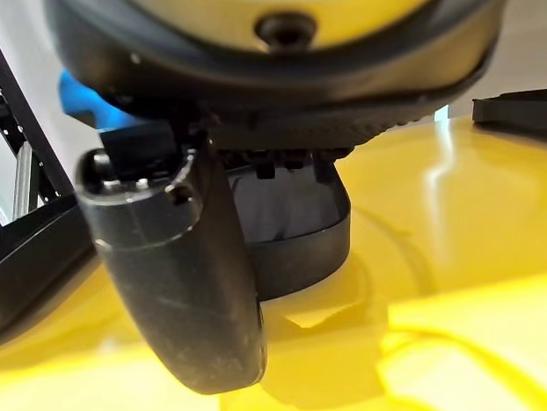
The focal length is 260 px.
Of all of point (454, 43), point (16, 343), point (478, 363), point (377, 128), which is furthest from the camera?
point (16, 343)

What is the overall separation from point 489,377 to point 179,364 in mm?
103

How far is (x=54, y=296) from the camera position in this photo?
0.201 metres

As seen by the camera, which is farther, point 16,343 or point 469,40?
point 16,343

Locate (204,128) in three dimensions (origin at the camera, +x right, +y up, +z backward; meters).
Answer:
(-0.016, 0.018, -0.061)

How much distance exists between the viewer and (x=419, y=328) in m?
0.111

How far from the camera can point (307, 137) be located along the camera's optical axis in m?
0.070

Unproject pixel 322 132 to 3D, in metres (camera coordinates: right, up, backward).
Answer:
(0.012, 0.018, -0.067)

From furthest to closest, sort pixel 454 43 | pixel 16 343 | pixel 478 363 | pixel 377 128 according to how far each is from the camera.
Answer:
pixel 16 343 > pixel 478 363 > pixel 377 128 > pixel 454 43

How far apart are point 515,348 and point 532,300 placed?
0.093 ft

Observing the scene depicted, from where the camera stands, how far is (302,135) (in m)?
0.068

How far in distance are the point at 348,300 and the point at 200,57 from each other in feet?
0.397

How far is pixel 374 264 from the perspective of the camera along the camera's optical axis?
150mm

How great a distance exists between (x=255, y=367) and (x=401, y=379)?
2.36 inches

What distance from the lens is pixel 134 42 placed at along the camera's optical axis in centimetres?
4.5

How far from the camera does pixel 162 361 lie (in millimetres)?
63

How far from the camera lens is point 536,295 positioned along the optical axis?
0.372 feet

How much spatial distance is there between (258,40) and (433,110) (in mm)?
42

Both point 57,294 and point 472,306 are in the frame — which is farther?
point 57,294

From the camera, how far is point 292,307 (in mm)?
134

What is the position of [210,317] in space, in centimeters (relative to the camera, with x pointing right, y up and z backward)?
(-1.4, -2.5, -5.8)

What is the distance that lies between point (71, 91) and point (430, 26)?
0.222 ft

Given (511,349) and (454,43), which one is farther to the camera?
(511,349)
